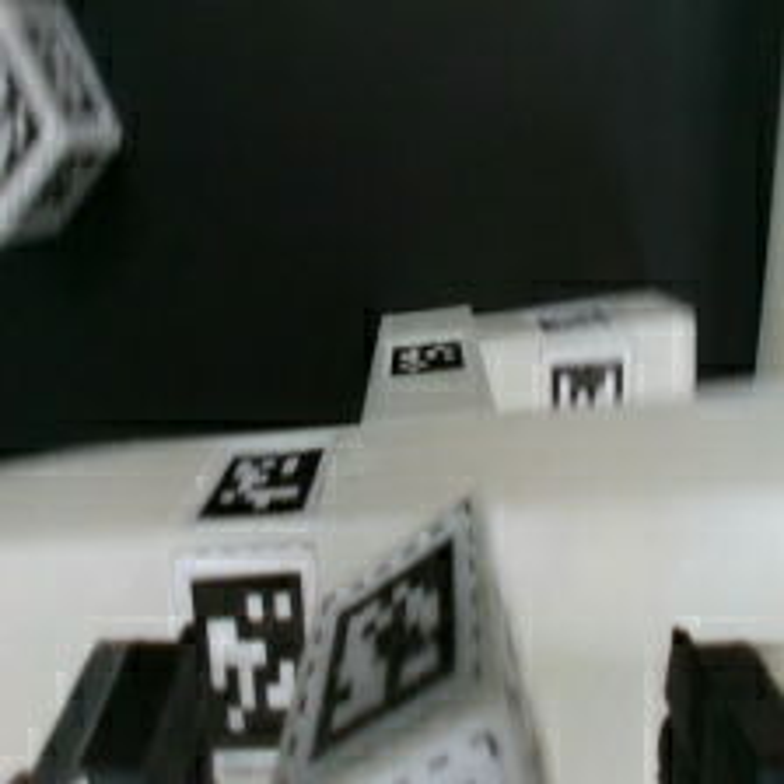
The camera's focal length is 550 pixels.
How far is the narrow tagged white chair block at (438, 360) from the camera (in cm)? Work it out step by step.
Physical span ≈ 3.1 cm
Endpoints: (371, 367), (482, 357)
Span in the image = √((482 − 371)² + (367 − 357)²) = 111 px
Distance from the camera = focal length × physical span ÷ span in the image = 550 × 3.1 ÷ 111 = 15.4 cm
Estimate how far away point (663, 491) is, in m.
0.09
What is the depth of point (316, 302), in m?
0.19
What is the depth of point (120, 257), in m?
0.19
